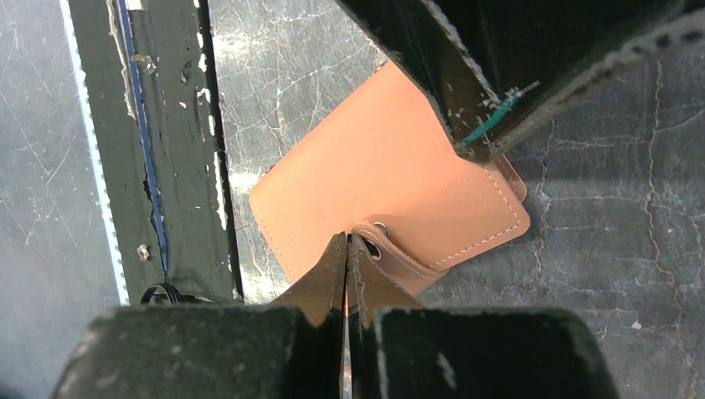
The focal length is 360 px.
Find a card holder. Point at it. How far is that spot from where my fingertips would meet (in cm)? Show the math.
Where the fingertips would meet: pixel (346, 241), depth: about 15.0 cm
Card holder: pixel (391, 158), depth: about 13.7 cm
Ahead = object depth - fingertip depth = 13.7 - 15.0 = -1.3 cm
Right of the fingertips: about 1.7 cm
Down from the fingertips: about -3.3 cm
Total distance = sqrt(ahead^2 + right^2 + down^2) = sqrt((-1.3)^2 + 1.7^2 + (-3.3)^2) = 3.9 cm
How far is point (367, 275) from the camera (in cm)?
9.7
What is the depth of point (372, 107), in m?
0.137
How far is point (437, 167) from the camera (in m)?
0.129
